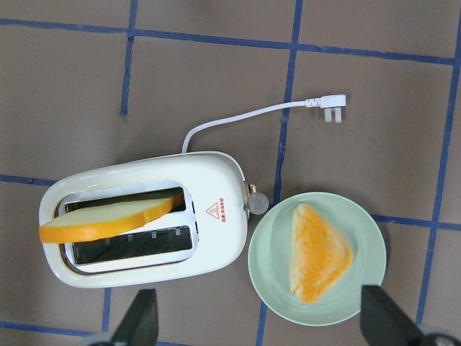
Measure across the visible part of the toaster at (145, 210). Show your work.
Physical size ≈ 13.1 cm
Endpoints: (137, 160), (157, 281)
Apparent size = sqrt((157 - 137)^2 + (281 - 160)^2) = 123 px
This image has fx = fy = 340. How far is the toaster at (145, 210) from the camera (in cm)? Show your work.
Distance from the camera = focal length * physical size / apparent size = 340 * 13.1 / 123 = 36.2 cm
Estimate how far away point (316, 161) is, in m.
0.49
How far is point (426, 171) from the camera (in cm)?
48.8
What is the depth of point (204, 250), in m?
0.35
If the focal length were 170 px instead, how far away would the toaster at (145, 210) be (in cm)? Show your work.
Distance from the camera = focal length * physical size / apparent size = 170 * 13.1 / 123 = 18.1 cm
